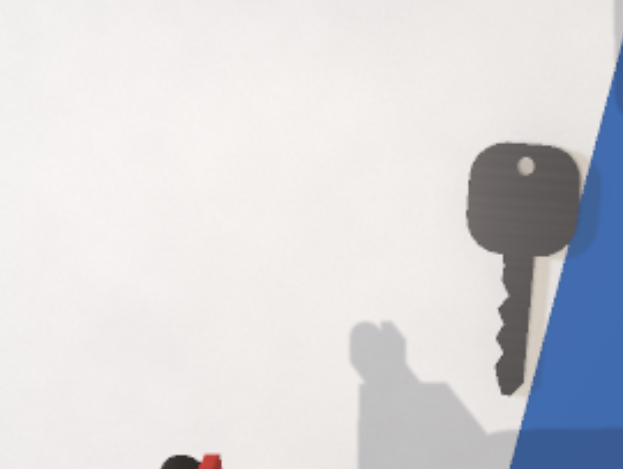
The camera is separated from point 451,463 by 0.23 metres.
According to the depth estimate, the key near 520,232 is 0.22 metres from the camera.
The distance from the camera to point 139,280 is 0.23 metres.
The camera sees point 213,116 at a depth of 0.23 metres.
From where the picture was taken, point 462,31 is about 0.22 metres away.
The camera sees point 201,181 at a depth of 0.23 metres.
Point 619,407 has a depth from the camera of 0.22 metres.
